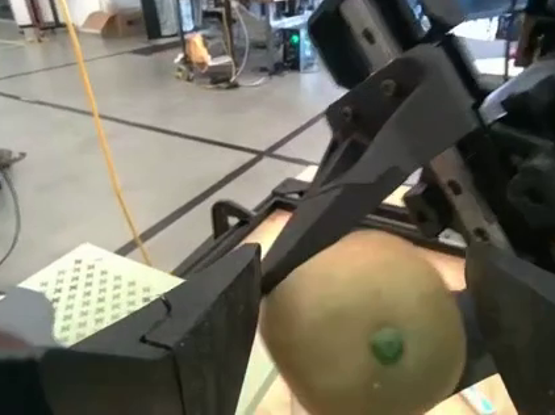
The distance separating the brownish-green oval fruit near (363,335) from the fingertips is 19 mm.
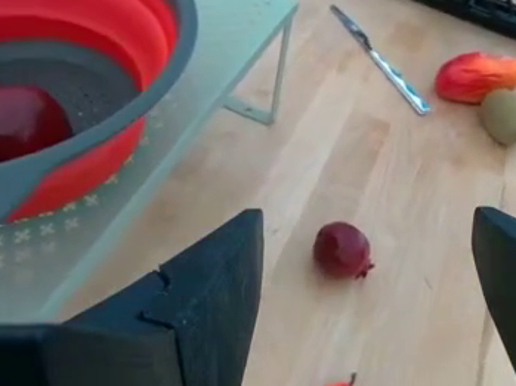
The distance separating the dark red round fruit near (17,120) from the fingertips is 194 mm.
